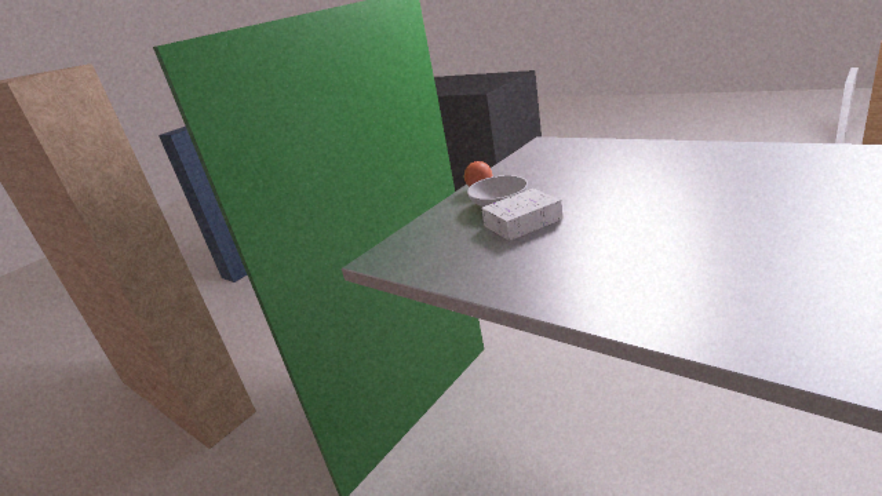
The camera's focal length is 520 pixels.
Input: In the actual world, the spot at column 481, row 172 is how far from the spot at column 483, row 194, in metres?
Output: 0.060 m.
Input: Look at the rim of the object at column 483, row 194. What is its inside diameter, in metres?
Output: 0.125 m.
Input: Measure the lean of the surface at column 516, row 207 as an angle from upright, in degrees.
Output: 90 deg.
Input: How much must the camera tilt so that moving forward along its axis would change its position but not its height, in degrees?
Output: 27 deg.
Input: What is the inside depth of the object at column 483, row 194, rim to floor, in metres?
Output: 0.038 m.
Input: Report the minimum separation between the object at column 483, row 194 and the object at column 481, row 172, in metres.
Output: 0.018 m.
